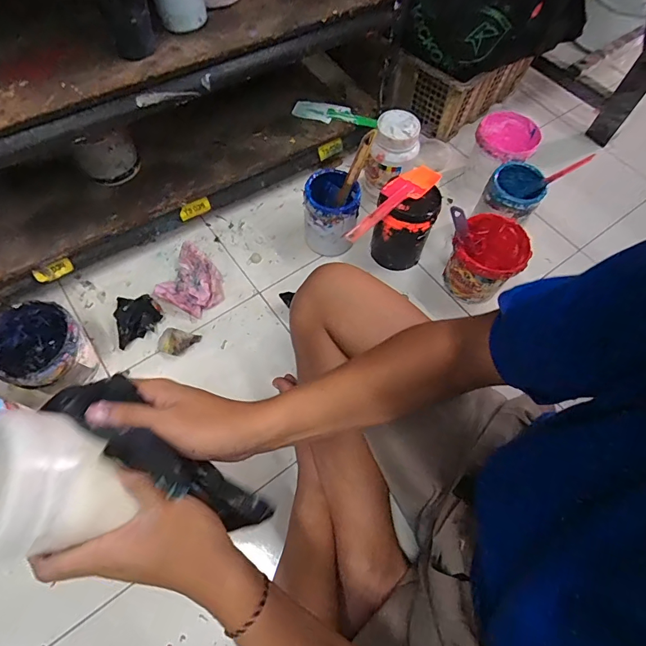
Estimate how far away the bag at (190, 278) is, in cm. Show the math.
Endpoints: (194, 244), (158, 300)
True size ≈ 12.4 cm
Size in pixels = √((194 - 158)² + (300 - 244)²) = 67 px
Focal length ≈ 410 px
Depth = focal length · true size / size in pixels = 410 · 12.4 / 67 = 75.9 cm
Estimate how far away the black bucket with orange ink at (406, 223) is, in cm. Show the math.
Endpoints: (435, 185), (398, 271)
True size ≈ 17.7 cm
Size in pixels = √((435 - 398)² + (271 - 185)²) = 94 px
Depth = focal length · true size / size in pixels = 410 · 17.7 / 94 = 77.2 cm
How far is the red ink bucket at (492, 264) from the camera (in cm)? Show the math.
Endpoints: (485, 212), (485, 302)
True size ≈ 16.6 cm
Size in pixels = 302 - 212 = 90 px
Depth = focal length · true size / size in pixels = 410 · 16.6 / 90 = 75.6 cm
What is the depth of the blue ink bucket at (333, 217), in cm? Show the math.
Endpoints: (332, 169), (332, 257)
True size ≈ 17.0 cm
Size in pixels = 257 - 169 = 88 px
Depth = focal length · true size / size in pixels = 410 · 17.0 / 88 = 79.2 cm
